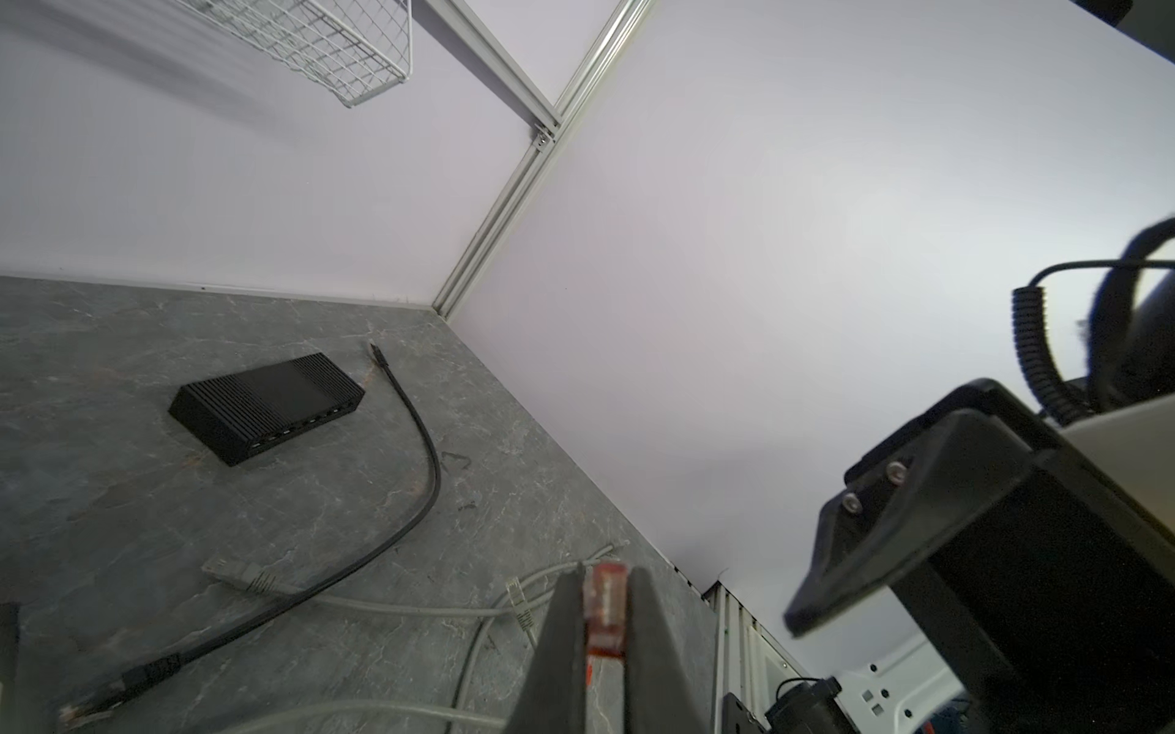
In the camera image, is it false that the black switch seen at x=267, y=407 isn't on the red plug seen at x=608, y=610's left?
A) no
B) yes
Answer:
B
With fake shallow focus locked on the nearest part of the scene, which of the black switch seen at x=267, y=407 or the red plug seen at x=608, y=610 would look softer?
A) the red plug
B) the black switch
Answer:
B
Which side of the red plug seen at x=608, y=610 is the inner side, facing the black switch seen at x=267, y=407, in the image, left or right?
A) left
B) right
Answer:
A
